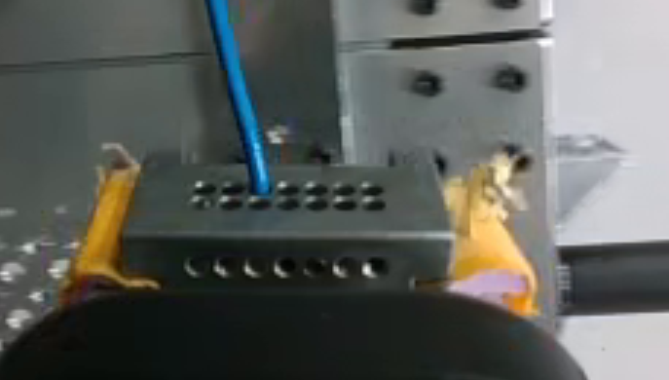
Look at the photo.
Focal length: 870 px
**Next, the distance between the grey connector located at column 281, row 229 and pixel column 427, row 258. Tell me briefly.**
Around 2.0 cm, point to point.

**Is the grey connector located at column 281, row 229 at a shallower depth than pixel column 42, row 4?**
Yes

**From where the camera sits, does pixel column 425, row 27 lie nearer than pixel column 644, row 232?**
Yes

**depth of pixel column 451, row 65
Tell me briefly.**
Maybe 32.4 cm.

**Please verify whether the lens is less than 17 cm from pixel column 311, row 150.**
No

